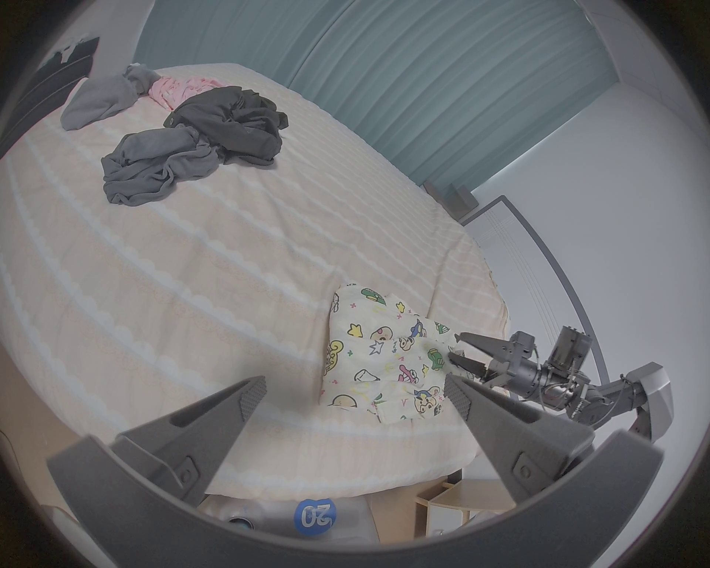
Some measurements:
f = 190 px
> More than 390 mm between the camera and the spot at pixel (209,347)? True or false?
False
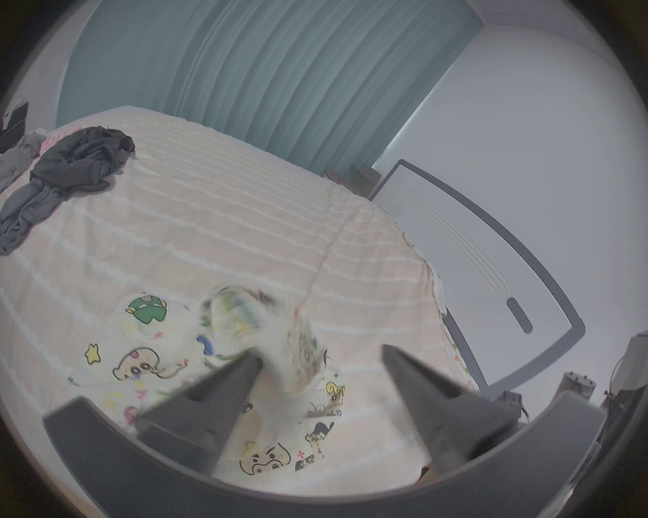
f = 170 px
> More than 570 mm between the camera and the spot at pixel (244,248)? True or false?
False
